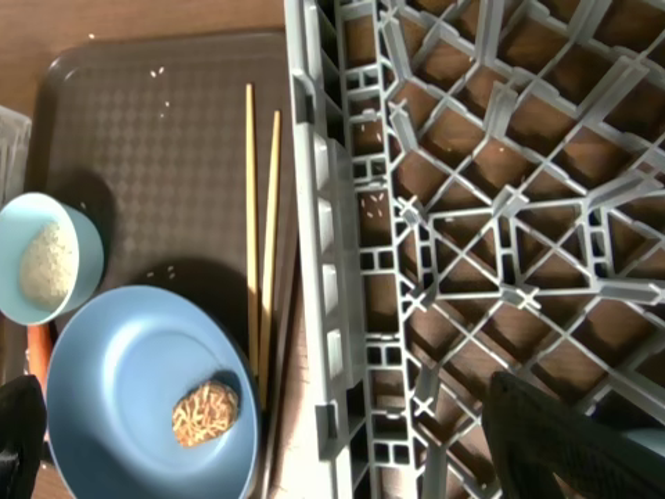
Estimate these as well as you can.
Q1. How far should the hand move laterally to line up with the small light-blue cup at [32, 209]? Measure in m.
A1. Left: 0.223 metres.

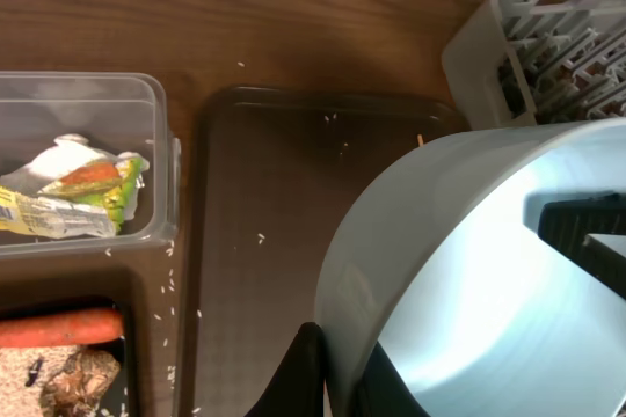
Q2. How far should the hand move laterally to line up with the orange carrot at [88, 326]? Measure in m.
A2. Left: 0.204 metres.

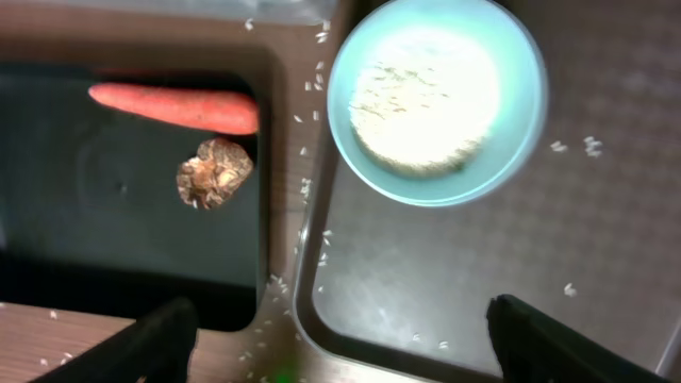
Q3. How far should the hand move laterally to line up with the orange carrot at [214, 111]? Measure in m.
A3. Left: 0.087 metres.

